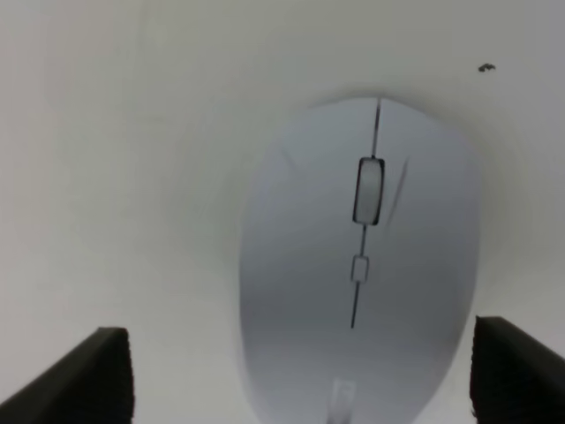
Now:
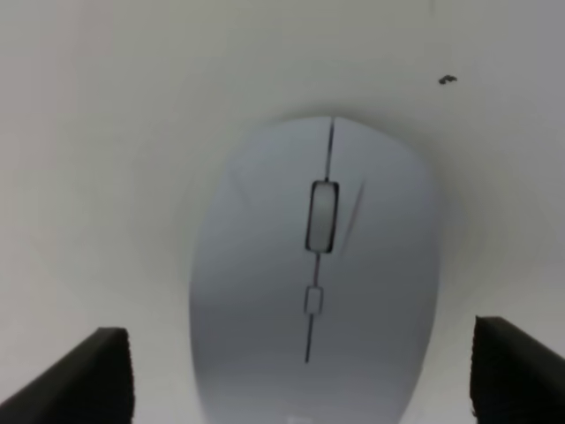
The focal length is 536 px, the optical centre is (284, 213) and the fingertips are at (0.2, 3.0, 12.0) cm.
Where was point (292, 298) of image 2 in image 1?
[339, 266]
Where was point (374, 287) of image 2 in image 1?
[417, 258]
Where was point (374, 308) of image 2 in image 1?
[415, 278]
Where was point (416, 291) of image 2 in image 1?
[454, 265]
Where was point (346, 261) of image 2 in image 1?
[392, 232]
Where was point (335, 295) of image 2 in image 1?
[380, 264]
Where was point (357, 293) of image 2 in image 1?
[400, 263]
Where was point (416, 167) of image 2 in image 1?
[456, 149]
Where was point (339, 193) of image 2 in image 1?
[385, 169]
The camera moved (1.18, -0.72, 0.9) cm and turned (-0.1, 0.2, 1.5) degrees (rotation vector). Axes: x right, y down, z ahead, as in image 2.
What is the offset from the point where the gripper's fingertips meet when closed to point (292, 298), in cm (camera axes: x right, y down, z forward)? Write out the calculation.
Same point in image 1: (339, 266)
Lens distortion: small
With the camera's turn undone = (339, 266) rotated by (0.1, -0.2, -1.5) degrees = (338, 264)
Disparity in x = 338 - 292 = 46 px
Pixels from centre = 338 - 284 = 54 px
Depth = (focal length × move right - pixels from centre × move ahead) / disparity = (536 × 1.18 - 54 × 0.9) / 46 = (632.48 - 48.6) / 46 = 583.88 / 46 = 12.7 cm
Right of the camera = (x - centre x) × depth / focal length = (292 - 284) × 12.7 / 536 = 0.2 cm
Down from the camera = (y - centre y) × depth / focal length = (298 - 213) × 12.7 / 536 = 2.0 cm
Offset = (right, down, depth) - fingertips = (0.2, 2.0, 12.7) - (0.2, 3.0, 12.0) = (0.0, -1.0, 0.7) cm
If I closed now, would that point be between the fingertips? maybe
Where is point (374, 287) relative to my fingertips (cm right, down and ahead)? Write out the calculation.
Same point in image 1: (417, 258)
Lens distortion: small
With the camera's turn undone = (417, 258) rotated by (0.1, -0.2, -1.5) degrees = (416, 254)
Disparity in x = 416 - 374 = 42 px
Pixels from centre = 416 - 284 = 132 px
Depth = (focal length × move right - pixels from centre × move ahead) / disparity = (536 × 1.18 - 132 × 0.9) / 42 = (632.48 - 118.8) / 42 = 513.68 / 42 = 12.2 cm
Right of the camera = (x - centre x) × depth / focal length = (374 - 284) × 12.2 / 536 = 2.0 cm
Down from the camera = (y - centre y) × depth / focal length = (287 - 213) × 12.2 / 536 = 1.7 cm
Offset = (right, down, depth) - fingertips = (2.0, 1.7, 12.2) - (0.2, 3.0, 12.0) = (1.8, -1.3, 0.2) cm
If I closed now, would that point be between the fingertips? maybe
